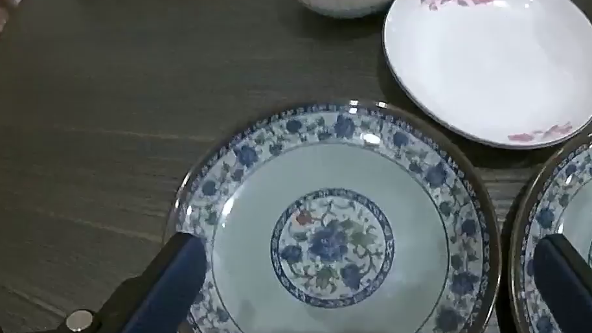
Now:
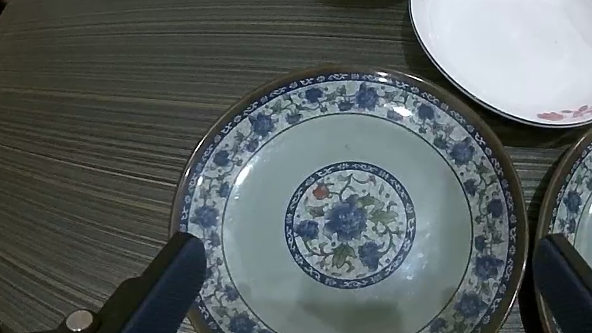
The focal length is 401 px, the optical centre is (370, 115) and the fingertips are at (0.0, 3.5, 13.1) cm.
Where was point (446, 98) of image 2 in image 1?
[419, 125]
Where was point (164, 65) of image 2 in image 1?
[153, 99]
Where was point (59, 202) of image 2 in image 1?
[56, 232]
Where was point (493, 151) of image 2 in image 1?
[466, 173]
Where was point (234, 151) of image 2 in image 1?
[220, 181]
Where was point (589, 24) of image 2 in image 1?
[558, 45]
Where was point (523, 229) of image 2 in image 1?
[496, 247]
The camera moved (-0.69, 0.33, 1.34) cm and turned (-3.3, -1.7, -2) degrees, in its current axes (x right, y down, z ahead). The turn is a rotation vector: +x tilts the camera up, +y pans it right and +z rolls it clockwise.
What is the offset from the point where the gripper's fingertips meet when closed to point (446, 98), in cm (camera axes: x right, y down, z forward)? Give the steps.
In image 1: (419, 125)
Lens distortion: small
Corrected for the turn = (419, 125) rotated by (3.3, 1.7, 2) degrees = (431, 104)
Parallax in x = 431 - 446 = -15 px
Pixels from centre = 431 - 370 = 61 px
Depth = (focal length × move right - pixels from centre × move ahead) / parallax = (401 × (-0.69) - 61 × 1.34) / (-15) = (-276.69 - 81.74) / (-15) = -358.43 / (-15) = 23.9 cm
Right of the camera = (x - centre x) × depth / focal length = (446 - 370) × 23.9 / 401 = 4.5 cm
Down from the camera = (y - centre y) × depth / focal length = (98 - 115) × 23.9 / 401 = -1.0 cm
From the fingertips = (right, down, depth) - fingertips = (4.5, -1.0, 23.9) - (0.0, 3.5, 13.1) = (4.5, -4.5, 10.8) cm
Between the fingers? no
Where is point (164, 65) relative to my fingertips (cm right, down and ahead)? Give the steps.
In image 1: (153, 99)
Lens distortion: too large to triangulate
Depth ≈ 27.5 cm
Right of the camera ≈ -15.7 cm
Down from the camera ≈ -3.8 cm
From the fingertips = (right, down, depth) - fingertips = (-15.7, -3.8, 27.5) - (0.0, 3.5, 13.1) = (-15.7, -7.3, 14.4) cm
Between the fingers? no
